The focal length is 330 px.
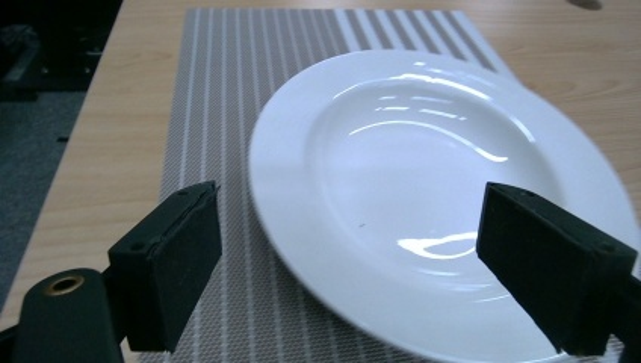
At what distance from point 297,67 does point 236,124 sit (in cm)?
8.4

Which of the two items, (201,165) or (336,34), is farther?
(336,34)

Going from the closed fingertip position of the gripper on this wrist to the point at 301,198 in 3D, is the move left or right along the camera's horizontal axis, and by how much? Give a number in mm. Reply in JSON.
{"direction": "left", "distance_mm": 19}

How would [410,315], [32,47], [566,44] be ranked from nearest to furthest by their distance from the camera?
[410,315]
[566,44]
[32,47]

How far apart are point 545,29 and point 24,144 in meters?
1.41

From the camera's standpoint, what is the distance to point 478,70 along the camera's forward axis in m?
0.24

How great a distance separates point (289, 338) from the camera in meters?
0.16

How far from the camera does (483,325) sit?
0.440 feet

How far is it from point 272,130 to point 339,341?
0.388 feet

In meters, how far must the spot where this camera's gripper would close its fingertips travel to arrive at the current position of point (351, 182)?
0.10

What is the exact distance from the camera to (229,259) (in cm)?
17.9

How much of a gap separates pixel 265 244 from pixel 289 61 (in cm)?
17.5

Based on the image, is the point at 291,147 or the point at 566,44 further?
the point at 566,44

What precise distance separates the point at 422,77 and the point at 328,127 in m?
0.08

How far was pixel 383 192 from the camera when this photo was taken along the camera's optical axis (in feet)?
0.67

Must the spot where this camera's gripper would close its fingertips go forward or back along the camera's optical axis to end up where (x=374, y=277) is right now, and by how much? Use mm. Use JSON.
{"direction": "forward", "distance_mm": 34}

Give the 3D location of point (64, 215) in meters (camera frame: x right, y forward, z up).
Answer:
(-0.147, 0.186, -0.019)

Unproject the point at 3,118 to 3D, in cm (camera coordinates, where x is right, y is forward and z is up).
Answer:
(-108.8, 112.1, 21.7)

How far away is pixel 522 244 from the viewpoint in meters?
0.08

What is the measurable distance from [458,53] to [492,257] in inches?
11.35

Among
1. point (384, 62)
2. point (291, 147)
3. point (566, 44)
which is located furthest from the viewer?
point (566, 44)

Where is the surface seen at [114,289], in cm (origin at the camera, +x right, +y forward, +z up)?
(-4.0, 6.3, -2.1)

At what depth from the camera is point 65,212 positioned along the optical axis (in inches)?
7.38

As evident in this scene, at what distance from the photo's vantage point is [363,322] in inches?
5.03

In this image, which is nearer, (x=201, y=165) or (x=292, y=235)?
(x=292, y=235)

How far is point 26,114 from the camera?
1.14 m

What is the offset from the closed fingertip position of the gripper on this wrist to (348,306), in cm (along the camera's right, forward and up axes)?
(0.2, 1.9, -4.3)
